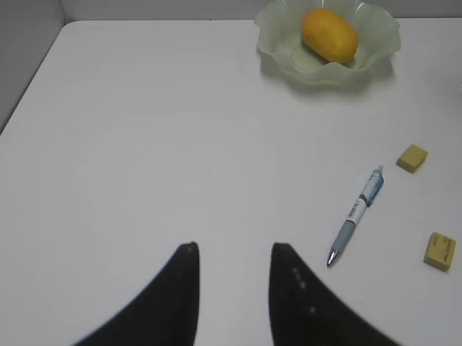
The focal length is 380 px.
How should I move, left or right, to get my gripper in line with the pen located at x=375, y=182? Right.
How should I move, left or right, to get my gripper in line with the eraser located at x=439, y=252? Right.
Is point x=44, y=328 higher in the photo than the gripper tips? No.
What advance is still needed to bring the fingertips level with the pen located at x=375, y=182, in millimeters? 298 mm.
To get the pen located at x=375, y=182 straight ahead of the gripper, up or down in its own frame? Down.
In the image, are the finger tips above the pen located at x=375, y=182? No.
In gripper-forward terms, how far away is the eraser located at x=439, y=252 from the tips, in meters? 0.221 m.
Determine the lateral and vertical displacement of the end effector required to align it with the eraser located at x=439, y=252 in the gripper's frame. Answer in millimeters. Right 203 mm, down 138 mm.
